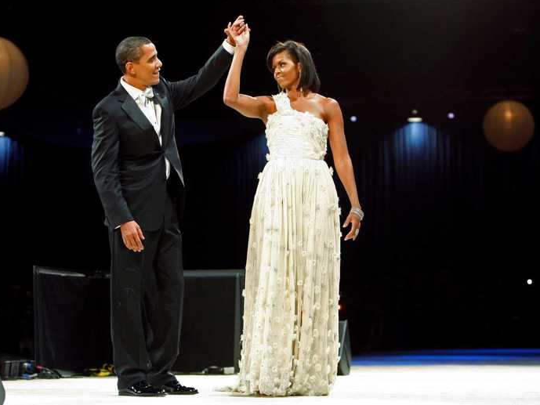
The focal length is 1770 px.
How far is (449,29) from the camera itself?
762 inches

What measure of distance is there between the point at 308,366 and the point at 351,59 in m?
13.6

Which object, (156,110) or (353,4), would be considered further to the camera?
(353,4)

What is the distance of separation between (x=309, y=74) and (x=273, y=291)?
907mm

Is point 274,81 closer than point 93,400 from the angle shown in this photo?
No

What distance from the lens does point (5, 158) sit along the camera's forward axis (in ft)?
74.6

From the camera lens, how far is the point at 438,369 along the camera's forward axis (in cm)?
1212

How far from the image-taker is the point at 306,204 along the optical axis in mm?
6988

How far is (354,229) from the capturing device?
23.4 ft

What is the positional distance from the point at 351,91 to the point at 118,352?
14203mm

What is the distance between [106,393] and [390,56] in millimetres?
13047

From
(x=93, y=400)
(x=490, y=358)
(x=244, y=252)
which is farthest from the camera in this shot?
(x=244, y=252)

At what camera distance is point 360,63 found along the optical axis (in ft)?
66.6

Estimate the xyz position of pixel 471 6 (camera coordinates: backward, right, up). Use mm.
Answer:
(-18507, 2111, 2053)

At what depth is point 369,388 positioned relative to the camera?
8.03 meters

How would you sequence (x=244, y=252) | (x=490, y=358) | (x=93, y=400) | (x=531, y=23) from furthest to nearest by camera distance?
(x=244, y=252), (x=531, y=23), (x=490, y=358), (x=93, y=400)

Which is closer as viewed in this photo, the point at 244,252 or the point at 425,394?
the point at 425,394

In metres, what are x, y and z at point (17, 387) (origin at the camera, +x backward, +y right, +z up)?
(-8.71, -1.25, -0.91)

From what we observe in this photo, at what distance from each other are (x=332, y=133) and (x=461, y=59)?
13.3 metres

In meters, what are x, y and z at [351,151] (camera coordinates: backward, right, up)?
(-24.24, 1.12, 0.70)

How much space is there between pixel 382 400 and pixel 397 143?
58.6 ft

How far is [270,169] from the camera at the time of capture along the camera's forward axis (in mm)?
7073

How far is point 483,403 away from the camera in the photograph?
6100 millimetres
